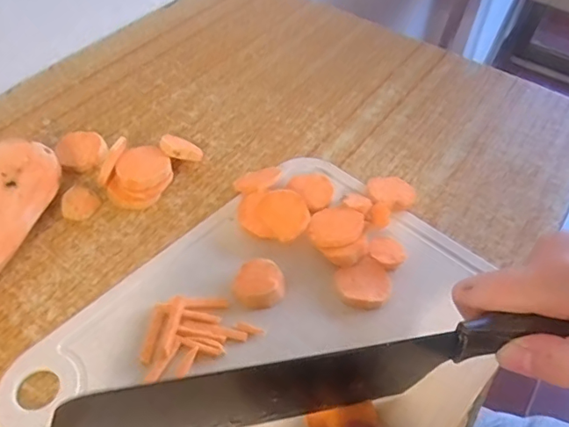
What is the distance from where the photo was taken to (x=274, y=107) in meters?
0.382

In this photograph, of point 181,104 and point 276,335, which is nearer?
point 276,335

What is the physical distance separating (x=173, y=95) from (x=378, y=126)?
0.507 ft

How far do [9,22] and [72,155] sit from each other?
111 mm

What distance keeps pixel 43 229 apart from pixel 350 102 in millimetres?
235

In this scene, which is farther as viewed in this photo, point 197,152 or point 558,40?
point 558,40

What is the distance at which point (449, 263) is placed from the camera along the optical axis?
300mm

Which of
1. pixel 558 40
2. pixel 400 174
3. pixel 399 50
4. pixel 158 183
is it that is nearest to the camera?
pixel 158 183

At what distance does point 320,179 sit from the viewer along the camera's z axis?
324mm

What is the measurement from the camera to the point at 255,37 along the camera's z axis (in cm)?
43.1

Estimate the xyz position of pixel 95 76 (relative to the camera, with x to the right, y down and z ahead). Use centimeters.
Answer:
(-14.3, -10.3, 38.4)

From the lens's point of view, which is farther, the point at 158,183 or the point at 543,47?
the point at 543,47

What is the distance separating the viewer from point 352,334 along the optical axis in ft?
0.880

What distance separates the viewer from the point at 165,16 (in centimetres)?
43.7

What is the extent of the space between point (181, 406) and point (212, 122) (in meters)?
0.205

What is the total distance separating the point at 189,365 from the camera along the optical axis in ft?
0.817

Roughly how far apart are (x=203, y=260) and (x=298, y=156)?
10.5 centimetres

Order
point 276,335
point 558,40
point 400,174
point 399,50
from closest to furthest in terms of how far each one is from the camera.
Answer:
1. point 276,335
2. point 400,174
3. point 399,50
4. point 558,40

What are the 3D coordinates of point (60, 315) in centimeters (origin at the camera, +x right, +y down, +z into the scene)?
(-11.8, 5.4, 26.7)

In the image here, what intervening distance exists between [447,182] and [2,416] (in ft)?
0.947

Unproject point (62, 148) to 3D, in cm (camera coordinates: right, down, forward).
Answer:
(-14.4, -4.2, 32.9)

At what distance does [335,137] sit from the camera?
14.47 inches

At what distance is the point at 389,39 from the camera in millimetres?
437
